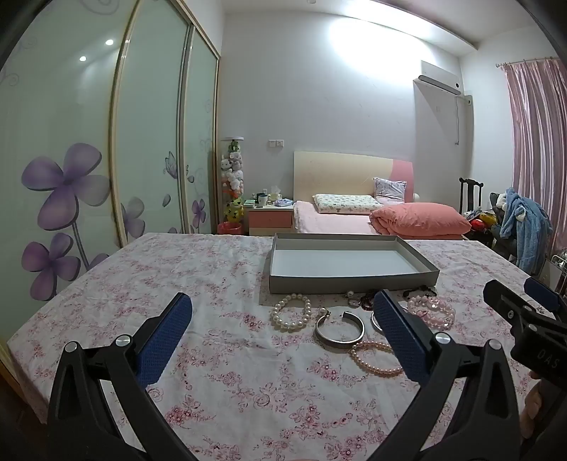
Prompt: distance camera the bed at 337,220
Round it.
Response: 1.8 metres

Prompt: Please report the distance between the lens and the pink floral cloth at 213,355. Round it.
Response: 0.2 metres

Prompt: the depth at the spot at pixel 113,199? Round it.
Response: 0.8 metres

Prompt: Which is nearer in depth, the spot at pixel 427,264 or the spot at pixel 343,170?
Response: the spot at pixel 427,264

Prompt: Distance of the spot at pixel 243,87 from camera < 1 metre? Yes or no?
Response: no

